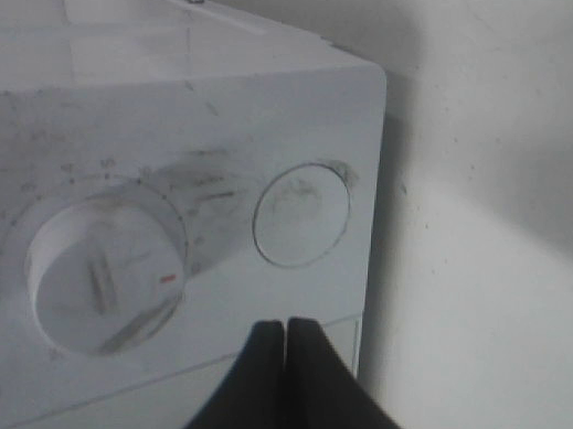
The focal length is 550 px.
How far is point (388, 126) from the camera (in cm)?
20.8
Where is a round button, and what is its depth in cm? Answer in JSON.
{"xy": [303, 218], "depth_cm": 17.6}
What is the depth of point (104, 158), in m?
0.14
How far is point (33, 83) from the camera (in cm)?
13.0
